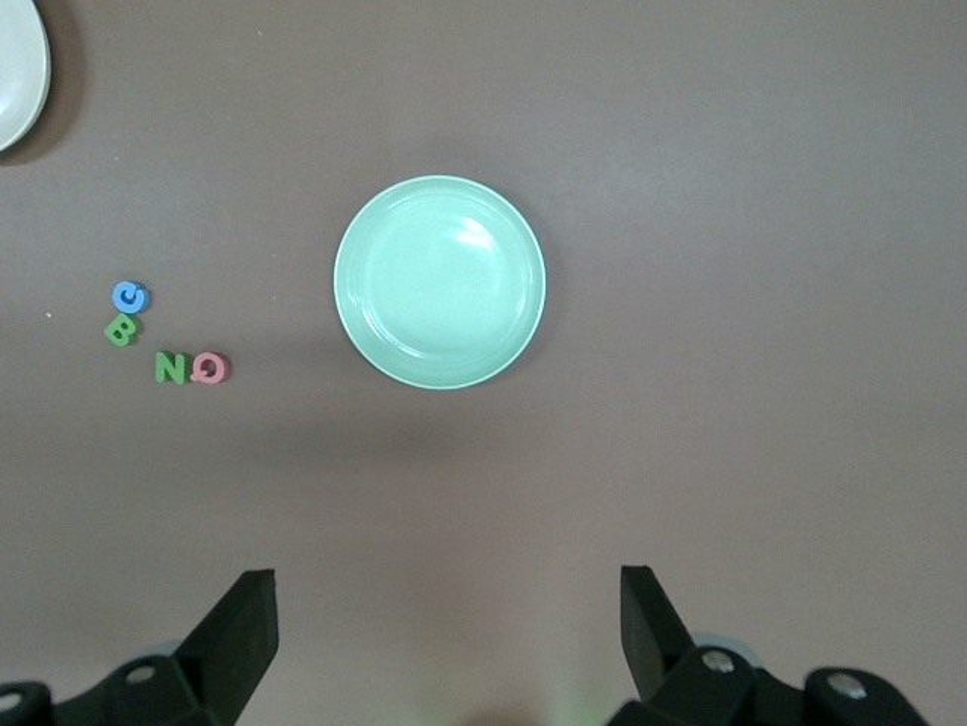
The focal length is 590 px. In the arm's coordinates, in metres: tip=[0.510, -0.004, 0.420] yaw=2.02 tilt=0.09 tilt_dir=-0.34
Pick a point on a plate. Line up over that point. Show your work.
Plate: at (438, 280)
Where the gripper would land: (498, 351)
Error right in the picture ≈ -0.058 m
Error up in the picture ≈ 0.068 m
Picture right, in the arm's axes = (cos(yaw), sin(yaw)) = (cos(2.02), sin(2.02)) = (-0.434, 0.901)
Picture up, in the arm's axes = (-sin(yaw), cos(yaw)) = (-0.901, -0.434)
Move = error right * picture right + error up * picture up = -0.058 * (-0.434, 0.901) + 0.068 * (-0.901, -0.434) = (-0.036, -0.082) m
Goal = tip + move = (0.510, -0.004) + (-0.036, -0.082) = (0.474, -0.086) m
Distance to move = sqrt((-0.036)^2 + (-0.082)^2) = 0.090 m
Lined up to begin with (within 0.02 m)? 0.090 >= 0.02, so no
